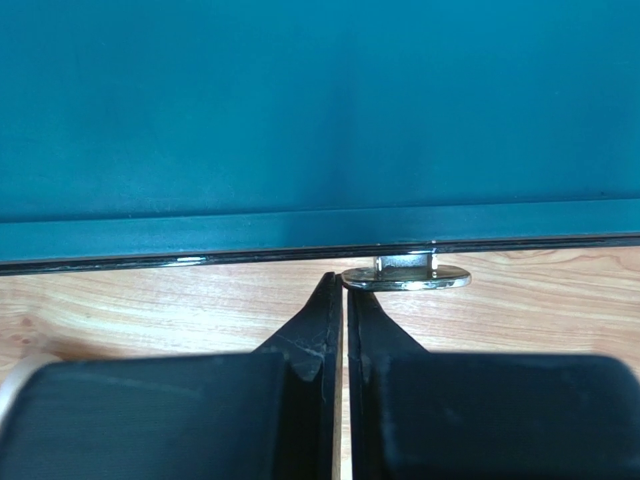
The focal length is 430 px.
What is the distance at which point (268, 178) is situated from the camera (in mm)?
94

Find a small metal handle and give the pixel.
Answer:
(407, 277)

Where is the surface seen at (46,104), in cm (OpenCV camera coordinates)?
(-5.7, -2.8, 9.4)

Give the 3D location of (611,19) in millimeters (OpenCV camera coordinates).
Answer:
(66, -50, 91)

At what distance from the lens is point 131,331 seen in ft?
0.853

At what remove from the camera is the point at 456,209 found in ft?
0.299

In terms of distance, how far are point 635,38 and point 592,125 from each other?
0.074ft

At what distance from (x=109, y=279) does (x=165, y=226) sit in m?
0.189

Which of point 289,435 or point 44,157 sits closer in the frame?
point 289,435

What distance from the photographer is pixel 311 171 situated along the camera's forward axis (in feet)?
0.308

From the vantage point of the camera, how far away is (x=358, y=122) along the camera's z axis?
0.093 m

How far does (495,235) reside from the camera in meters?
0.090

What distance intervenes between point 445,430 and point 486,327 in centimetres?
25.2

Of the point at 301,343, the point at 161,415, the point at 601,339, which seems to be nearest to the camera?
the point at 161,415

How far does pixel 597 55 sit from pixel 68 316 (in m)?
0.280

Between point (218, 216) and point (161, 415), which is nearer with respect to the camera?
point (161, 415)

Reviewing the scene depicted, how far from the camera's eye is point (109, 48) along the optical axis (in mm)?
93

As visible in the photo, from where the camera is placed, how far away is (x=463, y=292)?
0.258 m
